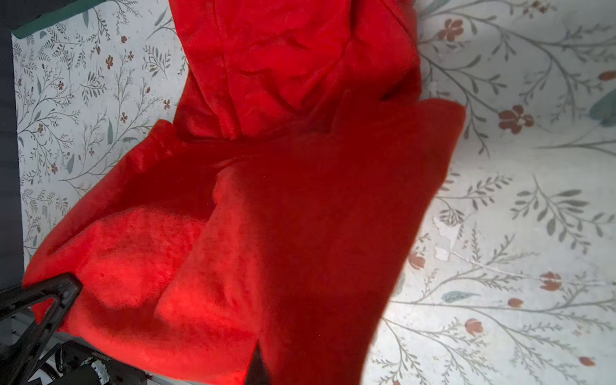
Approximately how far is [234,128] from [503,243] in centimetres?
23.7

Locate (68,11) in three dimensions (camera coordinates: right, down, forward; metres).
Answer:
(-0.347, -0.246, 0.374)

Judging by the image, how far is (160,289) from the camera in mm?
151

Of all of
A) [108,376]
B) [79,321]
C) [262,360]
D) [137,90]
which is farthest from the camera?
[108,376]

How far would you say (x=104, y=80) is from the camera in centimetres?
37.1

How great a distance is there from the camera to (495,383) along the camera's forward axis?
0.706 feet

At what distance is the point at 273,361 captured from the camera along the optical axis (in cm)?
7.4

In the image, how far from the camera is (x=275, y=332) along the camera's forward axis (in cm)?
8.0

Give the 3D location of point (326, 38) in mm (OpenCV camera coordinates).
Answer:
(14, -120, 232)

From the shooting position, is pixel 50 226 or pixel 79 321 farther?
pixel 50 226

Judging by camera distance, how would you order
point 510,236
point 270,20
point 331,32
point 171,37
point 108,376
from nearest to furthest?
point 510,236
point 331,32
point 270,20
point 171,37
point 108,376

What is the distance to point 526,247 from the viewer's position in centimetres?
20.4

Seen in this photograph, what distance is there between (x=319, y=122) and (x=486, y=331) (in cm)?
19.4

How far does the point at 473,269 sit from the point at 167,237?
0.700 feet

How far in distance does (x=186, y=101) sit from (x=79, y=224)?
0.157 m

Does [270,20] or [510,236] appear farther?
[270,20]

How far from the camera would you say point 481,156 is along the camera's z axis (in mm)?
212

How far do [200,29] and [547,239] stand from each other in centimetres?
33.3

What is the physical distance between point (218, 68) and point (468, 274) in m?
0.279

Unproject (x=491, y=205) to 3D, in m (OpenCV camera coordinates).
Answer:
(0.130, 0.009, 0.211)

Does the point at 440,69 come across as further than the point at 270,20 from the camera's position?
No

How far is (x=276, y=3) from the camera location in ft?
0.807

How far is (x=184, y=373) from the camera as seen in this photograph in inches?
4.90
